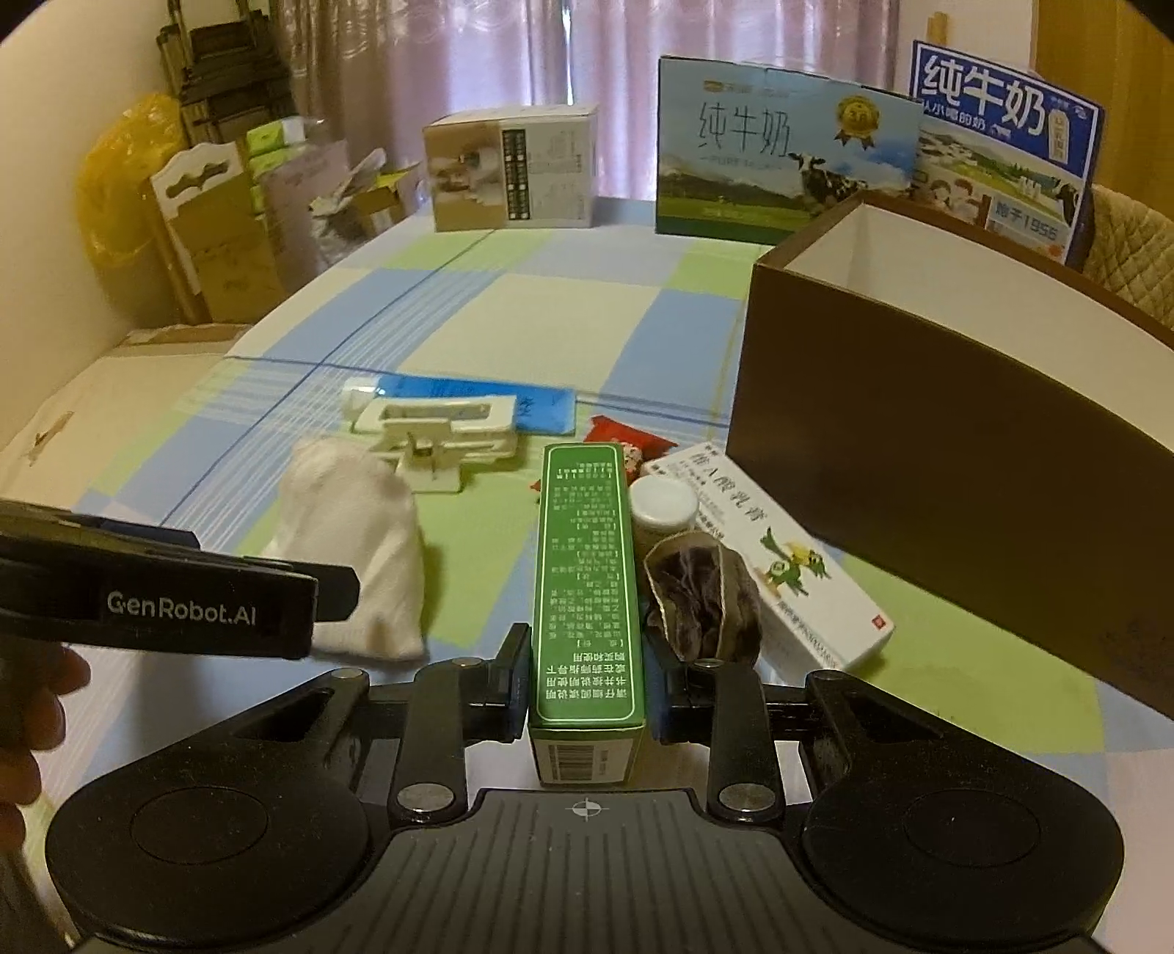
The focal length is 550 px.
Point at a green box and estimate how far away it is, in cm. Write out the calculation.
Location: (588, 674)
Endpoints: (534, 613), (637, 613)
Size in pixels = 637 - 534 = 103 px
Actual size: about 2.5 cm
Depth = focal length * actual size / size in pixels = 550 * 2.5 / 103 = 13.3 cm
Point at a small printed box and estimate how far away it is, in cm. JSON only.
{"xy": [821, 621], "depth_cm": 18.3}
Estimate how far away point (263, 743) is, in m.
0.06
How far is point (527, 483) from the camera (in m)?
0.28
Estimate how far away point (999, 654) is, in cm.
19.0
